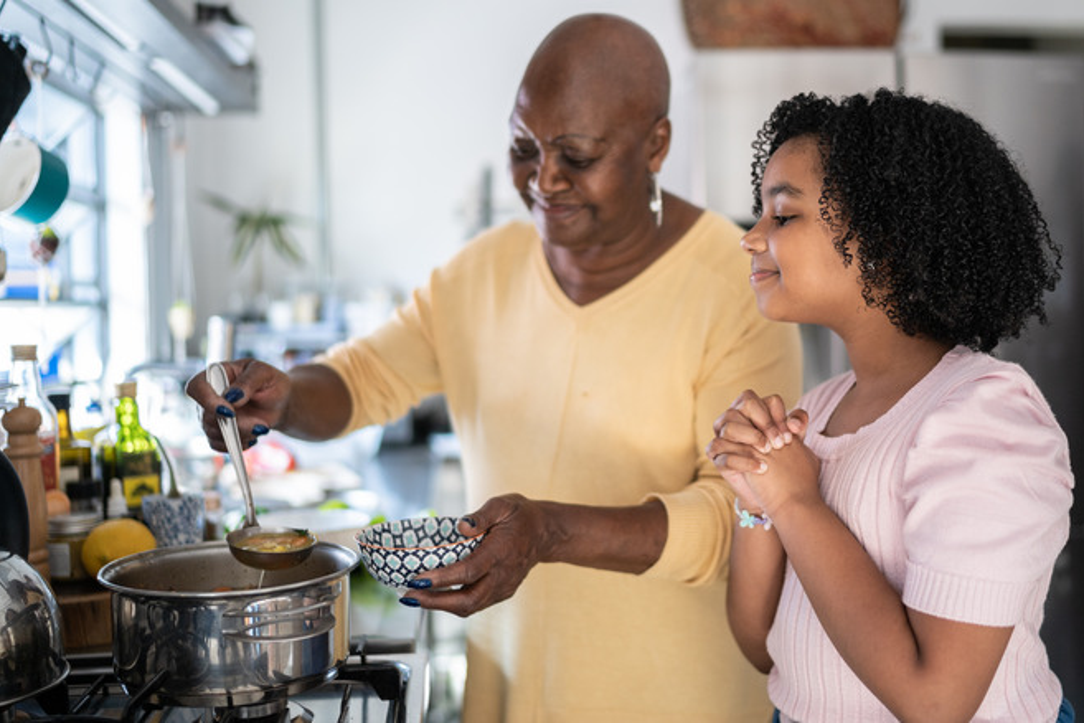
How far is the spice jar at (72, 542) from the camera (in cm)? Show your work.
Edges: (74, 512), (74, 581)
Real size ≈ 9.0 cm
Apparent size = 581 - 512 = 69 px
Focal length ≈ 1080 px
Depth = focal length × real size / apparent size = 1080 × 9.0 / 69 = 140.9 cm
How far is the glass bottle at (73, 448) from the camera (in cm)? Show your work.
Edges: (59, 392), (85, 511)
Real size ≈ 17.3 cm
Apparent size = √((85 - 59)² + (511 - 392)²) = 122 px
Depth = focal length × real size / apparent size = 1080 × 17.3 / 122 = 153.1 cm
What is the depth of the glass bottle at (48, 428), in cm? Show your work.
Edges: (17, 344), (59, 488)
Real size ≈ 20.1 cm
Apparent size = √((59 - 17)² + (488 - 344)²) = 150 px
Depth = focal length × real size / apparent size = 1080 × 20.1 / 150 = 144.7 cm
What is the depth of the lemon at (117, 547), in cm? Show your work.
Edges: (81, 561), (148, 529)
Real size ≈ 9.7 cm
Apparent size = √((148 - 81)² + (561 - 529)²) = 74 px
Depth = focal length × real size / apparent size = 1080 × 9.7 / 74 = 141.6 cm
